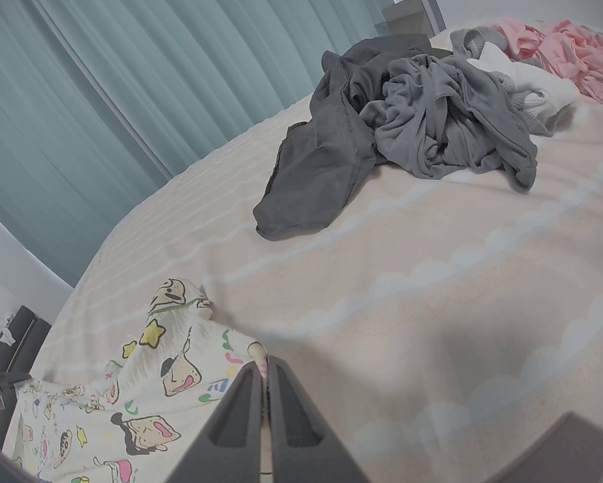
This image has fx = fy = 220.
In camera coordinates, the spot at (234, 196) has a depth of three hundred sixty-nine millimetres.
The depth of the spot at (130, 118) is eight hundred eighty-five millimetres.
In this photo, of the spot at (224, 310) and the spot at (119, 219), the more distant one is the spot at (119, 219).
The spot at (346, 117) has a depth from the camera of two hundred nineteen millimetres.
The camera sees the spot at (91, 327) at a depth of two hundred seventy-two millimetres.
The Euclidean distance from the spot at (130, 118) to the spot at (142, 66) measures two hundred ninety-nine millimetres.
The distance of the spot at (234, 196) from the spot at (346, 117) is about two hundred thirty-one millimetres.
